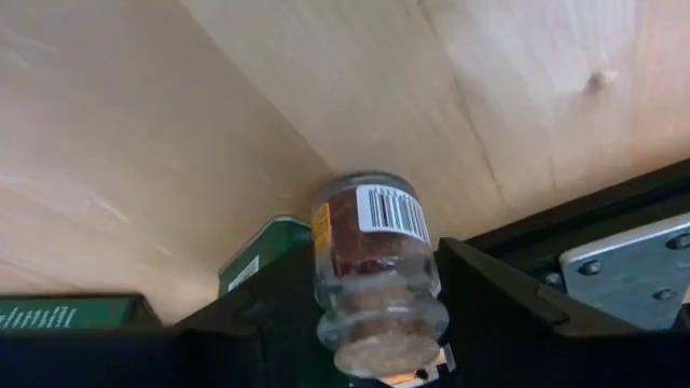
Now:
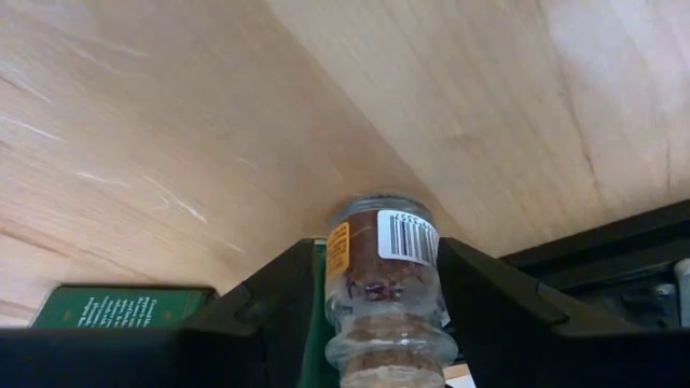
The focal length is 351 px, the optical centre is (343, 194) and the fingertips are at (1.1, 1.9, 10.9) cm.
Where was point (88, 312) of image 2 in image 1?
out of view
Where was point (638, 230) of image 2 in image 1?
[534, 227]
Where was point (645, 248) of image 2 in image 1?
[539, 243]
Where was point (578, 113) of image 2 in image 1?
[476, 124]
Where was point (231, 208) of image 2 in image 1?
[156, 210]
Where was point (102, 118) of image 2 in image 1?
[13, 114]
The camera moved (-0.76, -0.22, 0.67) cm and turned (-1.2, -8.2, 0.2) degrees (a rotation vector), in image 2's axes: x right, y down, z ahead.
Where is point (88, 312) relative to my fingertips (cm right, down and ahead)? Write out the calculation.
Match in image 1: out of view, so can't triangulate
Depth by eye: about 17.0 cm
Right of the camera: about -12.5 cm
Down from the camera: about 5.8 cm
From the fingertips = (right, down, depth) - fingertips = (-12.5, 5.8, 17.0) - (1.1, 1.9, 10.9) = (-13.6, 3.9, 6.1) cm
Between the fingers? no
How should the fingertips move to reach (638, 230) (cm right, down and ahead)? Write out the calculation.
Match in image 1: (534, 227)
Lens distortion: small
Without the rotation = (534, 227) rotated by (1.2, 8.2, -0.2) degrees = (605, 222)
Parallax in x = 605 - 638 = -33 px
Pixels from centre = 605 - 343 = 262 px
Depth = (focal length * move right - pixels from centre * move ahead) / parallax = (351 * (-0.76) - 262 * 0.67) / (-33) = (-266.76 - 175.54) / (-33) = -442.3 / (-33) = 13.4 cm
Right of the camera = (x - centre x) * depth / focal length = (638 - 343) * 13.4 / 351 = 11.3 cm
Down from the camera = (y - centre y) * depth / focal length = (230 - 194) * 13.4 / 351 = 1.4 cm
From the fingertips = (right, down, depth) - fingertips = (11.3, 1.4, 13.4) - (1.1, 1.9, 10.9) = (10.2, -0.5, 2.5) cm
Between the fingers? no
